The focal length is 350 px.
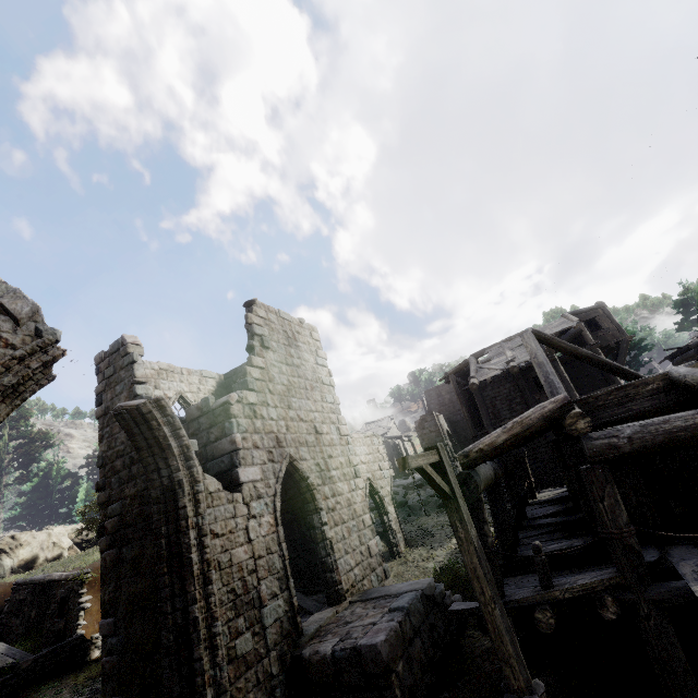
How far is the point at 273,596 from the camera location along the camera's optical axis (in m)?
7.74

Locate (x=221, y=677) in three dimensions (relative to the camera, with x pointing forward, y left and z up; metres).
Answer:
(5.96, 2.17, -5.62)

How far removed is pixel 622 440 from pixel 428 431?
112 ft

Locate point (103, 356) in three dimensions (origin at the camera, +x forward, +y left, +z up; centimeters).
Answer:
(1258, 886, -26)

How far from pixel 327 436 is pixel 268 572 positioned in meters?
5.12

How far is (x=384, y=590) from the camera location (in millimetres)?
9562

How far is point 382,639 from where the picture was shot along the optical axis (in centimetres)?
661

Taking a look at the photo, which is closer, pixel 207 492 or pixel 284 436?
pixel 207 492

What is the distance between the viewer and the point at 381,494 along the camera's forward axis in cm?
1639

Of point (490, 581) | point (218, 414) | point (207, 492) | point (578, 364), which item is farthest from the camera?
point (578, 364)

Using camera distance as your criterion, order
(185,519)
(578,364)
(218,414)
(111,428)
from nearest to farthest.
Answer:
(185,519) < (218,414) < (111,428) < (578,364)

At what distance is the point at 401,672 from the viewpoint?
6668 millimetres

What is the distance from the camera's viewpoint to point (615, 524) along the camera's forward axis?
224 inches

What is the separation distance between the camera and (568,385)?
781 inches

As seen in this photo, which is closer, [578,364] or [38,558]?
[578,364]

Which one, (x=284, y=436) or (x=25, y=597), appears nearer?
(x=284, y=436)

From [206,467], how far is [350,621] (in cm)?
506

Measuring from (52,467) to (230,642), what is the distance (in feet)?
183

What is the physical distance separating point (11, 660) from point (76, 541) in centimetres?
2359

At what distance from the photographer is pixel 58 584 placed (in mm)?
15906

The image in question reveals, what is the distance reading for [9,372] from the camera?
5.35 metres

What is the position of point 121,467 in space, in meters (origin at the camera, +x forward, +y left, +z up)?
(10.74, 7.00, -3.64)

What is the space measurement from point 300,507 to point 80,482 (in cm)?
4289
